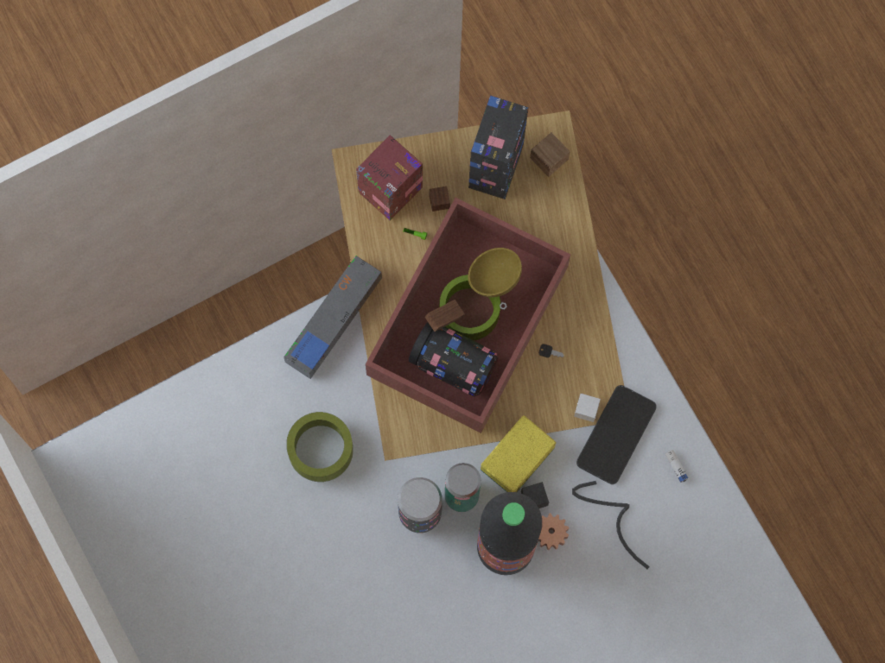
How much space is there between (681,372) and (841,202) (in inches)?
18.74

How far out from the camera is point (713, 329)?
427.3 cm

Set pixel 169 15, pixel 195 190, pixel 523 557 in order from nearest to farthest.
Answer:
pixel 523 557, pixel 195 190, pixel 169 15

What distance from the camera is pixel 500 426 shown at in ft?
11.11

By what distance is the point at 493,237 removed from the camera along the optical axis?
345.6 centimetres

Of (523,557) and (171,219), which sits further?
(171,219)

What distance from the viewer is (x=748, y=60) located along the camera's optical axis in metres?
4.41

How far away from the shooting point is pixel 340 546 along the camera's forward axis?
131.50 inches

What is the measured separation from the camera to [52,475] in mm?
3363

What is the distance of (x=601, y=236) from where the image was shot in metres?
4.32

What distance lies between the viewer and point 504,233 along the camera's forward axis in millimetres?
3418

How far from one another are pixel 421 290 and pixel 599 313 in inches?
11.07

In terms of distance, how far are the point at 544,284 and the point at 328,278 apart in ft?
3.07

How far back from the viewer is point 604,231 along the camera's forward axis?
170.06 inches

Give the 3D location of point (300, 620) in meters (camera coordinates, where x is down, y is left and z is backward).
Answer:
(0.437, 0.215, -3.312)

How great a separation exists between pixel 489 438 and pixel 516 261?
276mm

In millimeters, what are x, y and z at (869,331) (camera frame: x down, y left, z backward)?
(1, -834, -4274)

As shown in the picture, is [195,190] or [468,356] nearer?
[468,356]

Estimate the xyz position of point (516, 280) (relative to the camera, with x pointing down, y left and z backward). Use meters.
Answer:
(-0.078, -0.113, -3.337)

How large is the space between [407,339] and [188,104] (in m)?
0.50

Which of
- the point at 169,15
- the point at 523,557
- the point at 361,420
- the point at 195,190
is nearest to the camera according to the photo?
the point at 523,557

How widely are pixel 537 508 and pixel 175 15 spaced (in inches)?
67.72
